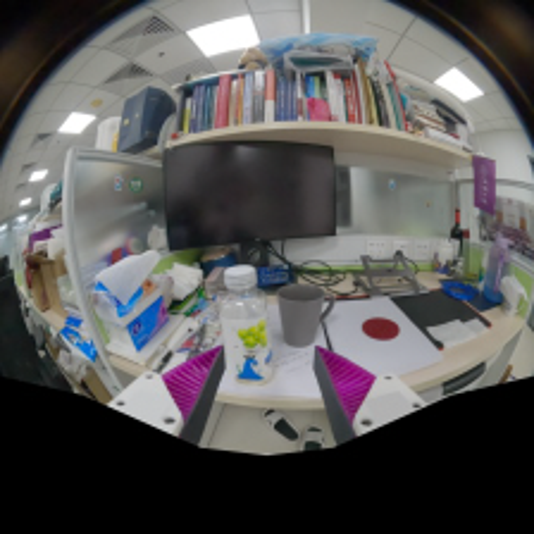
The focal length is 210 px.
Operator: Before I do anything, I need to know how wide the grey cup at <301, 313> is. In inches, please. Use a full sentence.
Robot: Width-wise, the grey cup at <301, 313> comes in at 3.3 inches.
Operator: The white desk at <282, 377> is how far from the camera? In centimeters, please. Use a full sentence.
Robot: Seen from the camera, the white desk at <282, 377> lies at a depth of 30.0 centimeters.
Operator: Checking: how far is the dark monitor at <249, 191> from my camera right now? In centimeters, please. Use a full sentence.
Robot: Along the camera's viewing axis, the dark monitor at <249, 191> is 58.0 centimeters out.
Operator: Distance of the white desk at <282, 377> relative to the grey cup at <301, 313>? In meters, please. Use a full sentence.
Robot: The actual distance between the grey cup at <301, 313> and the white desk at <282, 377> is close to 0.113 meters.
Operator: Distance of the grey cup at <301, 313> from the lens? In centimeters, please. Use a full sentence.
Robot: The z-distance from the camera to the grey cup at <301, 313> is 34.4 centimeters.
